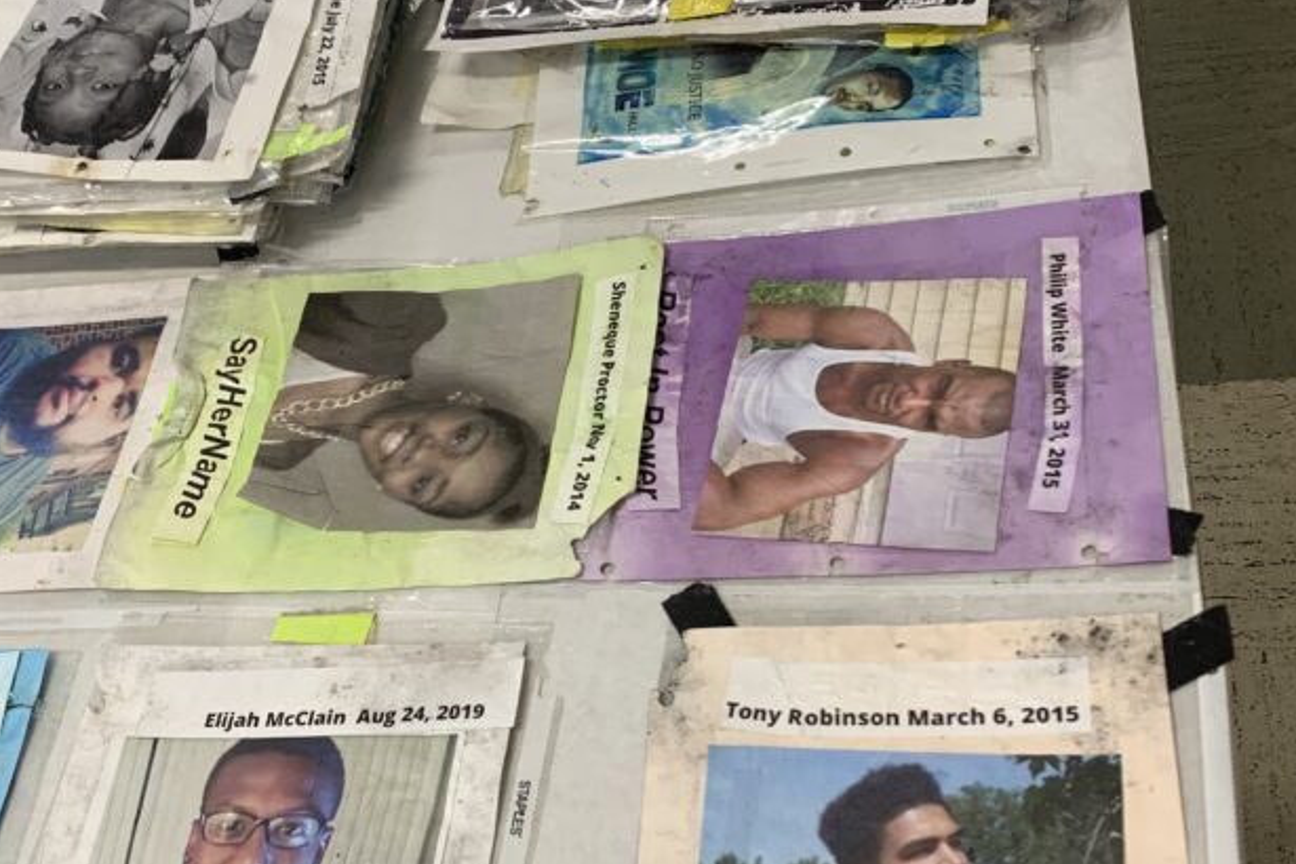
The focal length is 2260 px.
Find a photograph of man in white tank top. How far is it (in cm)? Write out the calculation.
Pixel: (837, 407)
Opposite edges: (715, 449), (1014, 371)
Size in the image = sqrt((1014 - 715)**2 + (449 - 371)**2) = 309 px
Actual size ~ 15.3 cm
Distance = focal length * actual size / size in the image = 2260 * 15.3 / 309 = 111.9 cm
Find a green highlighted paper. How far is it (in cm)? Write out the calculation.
Pixel: (397, 426)
Opposite edges: (121, 508), (650, 352)
Size in the image = sqrt((650 - 121)**2 + (508 - 352)**2) = 552 px
Actual size ~ 28.6 cm
Distance = focal length * actual size / size in the image = 2260 * 28.6 / 552 = 117.1 cm
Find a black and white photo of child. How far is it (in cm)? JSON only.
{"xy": [131, 53], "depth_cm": 129.9}
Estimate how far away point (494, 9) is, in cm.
128.8
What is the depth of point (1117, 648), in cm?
100.2
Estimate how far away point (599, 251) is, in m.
1.22
